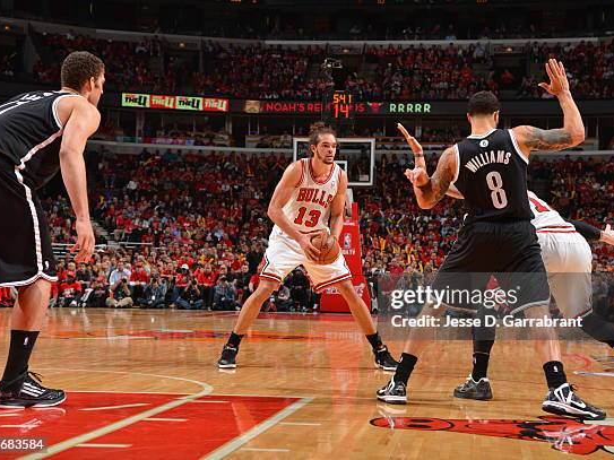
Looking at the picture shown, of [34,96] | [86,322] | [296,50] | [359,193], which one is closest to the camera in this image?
[34,96]

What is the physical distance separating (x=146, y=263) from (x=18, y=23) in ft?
64.1

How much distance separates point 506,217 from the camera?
15.9 feet

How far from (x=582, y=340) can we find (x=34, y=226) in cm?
982

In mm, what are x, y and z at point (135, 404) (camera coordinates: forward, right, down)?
(4419, -1037, 1051)

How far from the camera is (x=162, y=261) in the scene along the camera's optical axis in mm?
21097

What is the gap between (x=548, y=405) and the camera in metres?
4.36

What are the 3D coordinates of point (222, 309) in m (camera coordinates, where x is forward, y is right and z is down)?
(19.09, -2.21, 2.07)

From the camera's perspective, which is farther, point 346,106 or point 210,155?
point 210,155

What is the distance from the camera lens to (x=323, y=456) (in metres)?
3.18

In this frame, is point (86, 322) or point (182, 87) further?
point (182, 87)

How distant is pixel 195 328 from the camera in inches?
472

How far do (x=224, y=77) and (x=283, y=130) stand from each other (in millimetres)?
3852

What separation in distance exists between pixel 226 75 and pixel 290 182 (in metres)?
29.8

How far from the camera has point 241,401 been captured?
15.2ft

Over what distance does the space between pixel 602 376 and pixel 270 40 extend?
111 feet

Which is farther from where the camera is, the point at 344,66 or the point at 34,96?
the point at 344,66

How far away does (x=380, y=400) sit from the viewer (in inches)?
191

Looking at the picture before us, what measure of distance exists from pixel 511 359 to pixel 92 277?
46.9 ft

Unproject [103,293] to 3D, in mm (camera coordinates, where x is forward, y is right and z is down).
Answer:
(19471, -5411, 1684)

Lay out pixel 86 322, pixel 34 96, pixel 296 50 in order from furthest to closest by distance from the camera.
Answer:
pixel 296 50
pixel 86 322
pixel 34 96

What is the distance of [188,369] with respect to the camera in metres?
6.46

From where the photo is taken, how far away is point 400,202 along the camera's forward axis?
29629 millimetres
